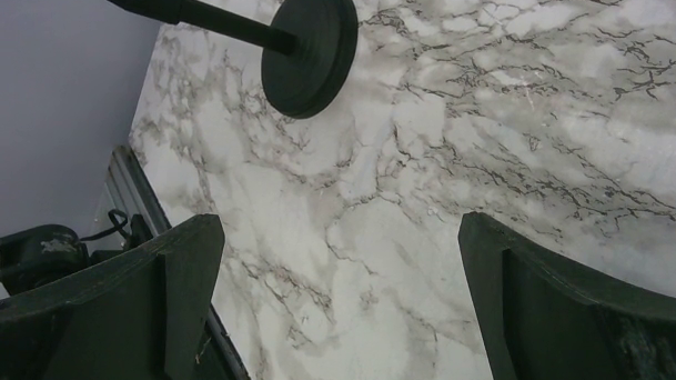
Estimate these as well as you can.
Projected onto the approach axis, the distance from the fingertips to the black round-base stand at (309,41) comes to 20 cm.
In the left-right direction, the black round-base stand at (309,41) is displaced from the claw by 3 cm to the left.
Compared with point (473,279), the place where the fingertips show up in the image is higher.
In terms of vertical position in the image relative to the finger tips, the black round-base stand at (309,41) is further up.
